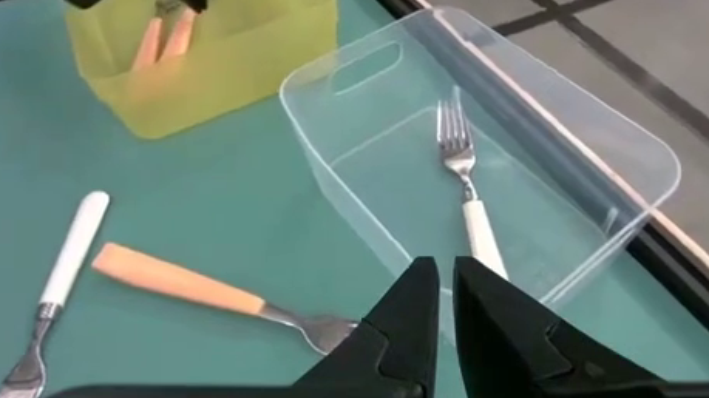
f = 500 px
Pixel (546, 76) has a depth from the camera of 28.8 cm.
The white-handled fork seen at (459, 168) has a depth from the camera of 34.0 cm.
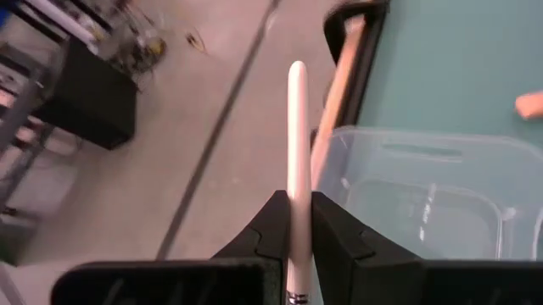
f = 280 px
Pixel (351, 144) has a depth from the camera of 28.5 cm.
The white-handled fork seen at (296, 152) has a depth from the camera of 10.4 cm.
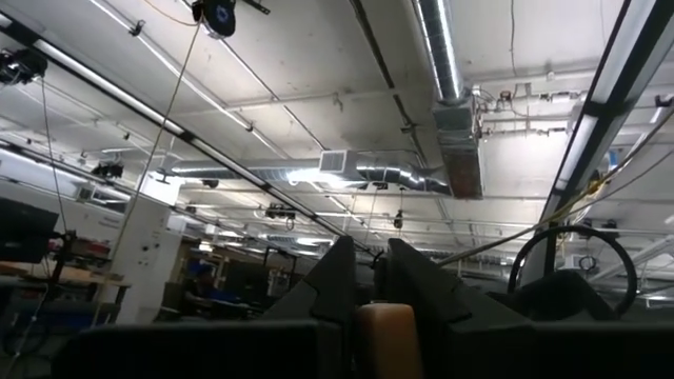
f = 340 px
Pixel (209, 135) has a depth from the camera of 436.5 cm.
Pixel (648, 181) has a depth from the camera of 348.3 cm.
